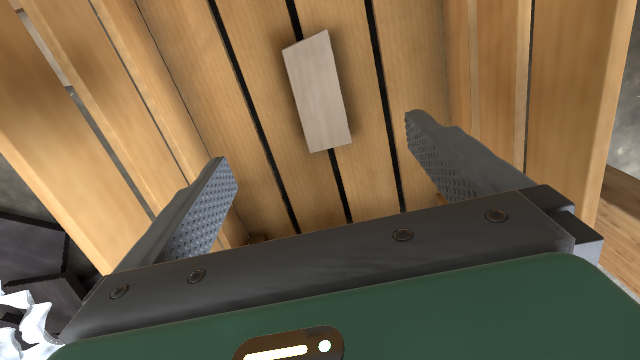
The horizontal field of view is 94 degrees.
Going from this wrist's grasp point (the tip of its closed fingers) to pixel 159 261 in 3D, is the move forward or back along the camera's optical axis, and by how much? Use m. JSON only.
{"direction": "back", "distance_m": 0.079}

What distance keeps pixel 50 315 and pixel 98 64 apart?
43.8 cm

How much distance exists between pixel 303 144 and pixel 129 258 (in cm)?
26.6

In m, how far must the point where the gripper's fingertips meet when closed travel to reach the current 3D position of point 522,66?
0.150

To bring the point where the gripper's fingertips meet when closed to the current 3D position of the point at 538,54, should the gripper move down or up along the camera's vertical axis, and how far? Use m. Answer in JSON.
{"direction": "up", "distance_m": 0.056}

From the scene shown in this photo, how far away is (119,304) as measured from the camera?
71 millimetres

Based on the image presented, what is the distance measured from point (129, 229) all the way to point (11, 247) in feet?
1.176

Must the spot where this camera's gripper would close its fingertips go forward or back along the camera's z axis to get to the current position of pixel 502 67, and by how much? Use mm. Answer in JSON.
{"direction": "forward", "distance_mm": 29}

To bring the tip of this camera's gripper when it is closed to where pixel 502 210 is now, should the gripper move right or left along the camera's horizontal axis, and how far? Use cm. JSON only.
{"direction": "right", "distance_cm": 4.3}

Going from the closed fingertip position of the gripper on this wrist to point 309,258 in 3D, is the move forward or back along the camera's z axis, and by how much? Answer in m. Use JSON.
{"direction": "back", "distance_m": 0.116}

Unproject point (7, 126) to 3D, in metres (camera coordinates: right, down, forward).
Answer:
(-0.156, -0.027, 0.149)

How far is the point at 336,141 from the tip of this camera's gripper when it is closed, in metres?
0.153

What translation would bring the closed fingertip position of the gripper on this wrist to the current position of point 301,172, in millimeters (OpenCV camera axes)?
(-21, 8, 191)

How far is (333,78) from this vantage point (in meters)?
0.303

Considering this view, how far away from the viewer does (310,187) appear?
38.6 cm

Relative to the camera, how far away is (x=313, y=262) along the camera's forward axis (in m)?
0.067

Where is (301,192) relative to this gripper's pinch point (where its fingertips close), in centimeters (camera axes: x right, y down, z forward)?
(-2.2, 3.3, 20.4)

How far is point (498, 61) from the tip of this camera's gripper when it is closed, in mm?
152

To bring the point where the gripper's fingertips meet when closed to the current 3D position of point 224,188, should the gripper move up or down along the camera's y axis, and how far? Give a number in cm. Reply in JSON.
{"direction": "down", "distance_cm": 2.2}

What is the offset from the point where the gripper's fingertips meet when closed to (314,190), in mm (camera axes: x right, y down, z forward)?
(-5, 31, 203)
